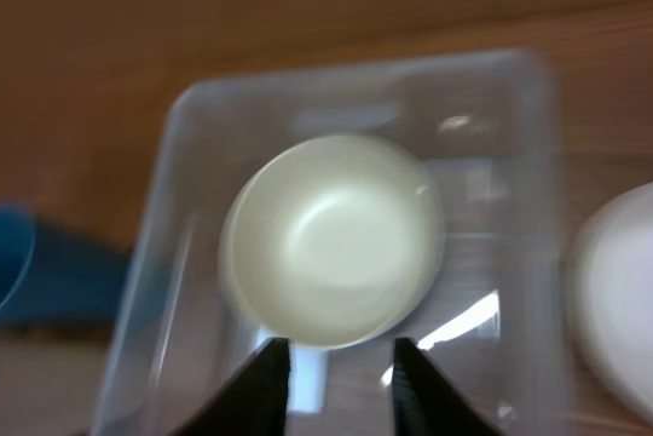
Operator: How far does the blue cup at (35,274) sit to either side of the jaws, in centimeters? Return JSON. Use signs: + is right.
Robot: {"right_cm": -21.3}
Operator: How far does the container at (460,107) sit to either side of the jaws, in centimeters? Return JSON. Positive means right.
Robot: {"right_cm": 9.5}
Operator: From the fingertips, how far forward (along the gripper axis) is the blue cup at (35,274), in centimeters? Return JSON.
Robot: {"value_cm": 16.0}
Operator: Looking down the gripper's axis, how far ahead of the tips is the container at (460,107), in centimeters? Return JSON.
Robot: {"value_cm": 23.6}
